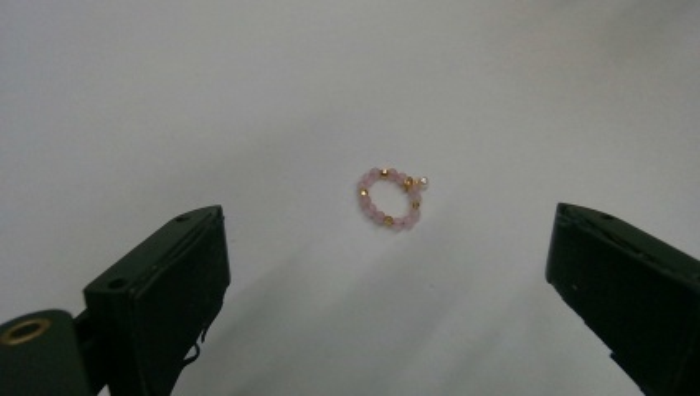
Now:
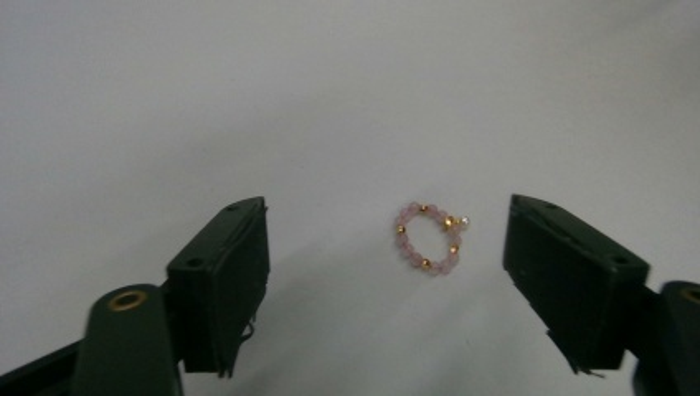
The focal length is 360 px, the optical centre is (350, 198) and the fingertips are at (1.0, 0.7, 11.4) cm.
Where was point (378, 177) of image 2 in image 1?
[340, 149]
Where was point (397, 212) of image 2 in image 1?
[359, 177]
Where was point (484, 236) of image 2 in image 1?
[443, 193]
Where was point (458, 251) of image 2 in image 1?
[419, 207]
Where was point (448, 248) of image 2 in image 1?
[409, 206]
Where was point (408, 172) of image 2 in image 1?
[368, 142]
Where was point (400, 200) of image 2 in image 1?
[361, 167]
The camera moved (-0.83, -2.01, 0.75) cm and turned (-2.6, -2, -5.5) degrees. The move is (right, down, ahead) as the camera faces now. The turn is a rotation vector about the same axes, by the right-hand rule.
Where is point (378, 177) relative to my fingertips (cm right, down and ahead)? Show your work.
Same point in image 1: (340, 149)
Lens distortion: small
Without the rotation = (340, 149) rotated by (2.6, 2, 5.5) degrees = (358, 132)
Parallax in y = 132 - 177 = -45 px
Pixels from centre = 132 - 198 = -66 px
Depth = (focal length * move down - pixels from centre * move ahead) / parallax = (360 * (-2.01) - (-66) * 0.75) / (-45) = (-723.6 - (-49.5)) / (-45) = -674.1 / (-45) = 15.0 cm
Right of the camera = (x - centre x) * depth / focal length = (378 - 350) * 15.0 / 360 = 1.2 cm
Down from the camera = (y - centre y) * depth / focal length = (177 - 198) * 15.0 / 360 = -0.9 cm
From the fingertips = (right, down, depth) - fingertips = (1.2, -0.9, 15.0) - (1.0, 0.7, 11.4) = (0.2, -1.6, 3.6) cm
Between the fingers? no
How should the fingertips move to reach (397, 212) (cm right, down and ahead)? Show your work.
Same point in image 1: (359, 177)
Lens distortion: small
Without the rotation = (359, 177) rotated by (2.6, 2, 5.5) degrees = (374, 162)
Parallax in y = 162 - 212 = -50 px
Pixels from centre = 162 - 198 = -36 px
Depth = (focal length * move down - pixels from centre * move ahead) / parallax = (360 * (-2.01) - (-36) * 0.75) / (-50) = (-723.6 - (-27)) / (-50) = -696.6 / (-50) = 13.9 cm
Right of the camera = (x - centre x) * depth / focal length = (397 - 350) * 13.9 / 360 = 1.8 cm
Down from the camera = (y - centre y) * depth / focal length = (212 - 198) * 13.9 / 360 = 0.5 cm
From the fingertips = (right, down, depth) - fingertips = (1.8, 0.5, 13.9) - (1.0, 0.7, 11.4) = (0.8, -0.2, 2.5) cm
Between the fingers? no
